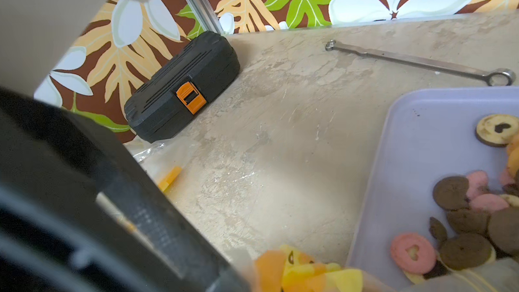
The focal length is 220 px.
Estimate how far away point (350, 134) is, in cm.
27.1
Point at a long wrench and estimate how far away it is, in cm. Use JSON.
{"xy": [465, 71], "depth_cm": 23.9}
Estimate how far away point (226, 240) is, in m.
0.271
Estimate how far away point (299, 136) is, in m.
0.305
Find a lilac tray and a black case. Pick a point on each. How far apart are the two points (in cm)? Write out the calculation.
Lilac tray: pixel (429, 147), depth ≈ 22.0 cm
Black case: pixel (207, 66), depth ≈ 40.9 cm
Gap in the image plane ≈ 31.1 cm
Depth gap = 40.9 - 22.0 = 18.9 cm
Total distance = √(gap in the image plane² + depth gap²) = √(31.1² + 18.9²) = 36.4 cm
